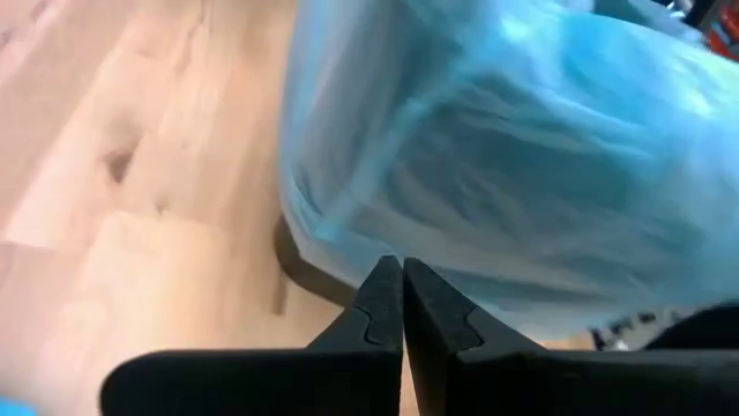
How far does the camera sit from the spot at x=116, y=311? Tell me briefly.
Approximately 9.0 inches.
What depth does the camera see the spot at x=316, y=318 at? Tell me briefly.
It's 11.4 inches away.
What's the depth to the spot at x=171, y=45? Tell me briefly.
About 13.2 inches.
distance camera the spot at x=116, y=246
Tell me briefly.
Somewhere near 9.6 inches.
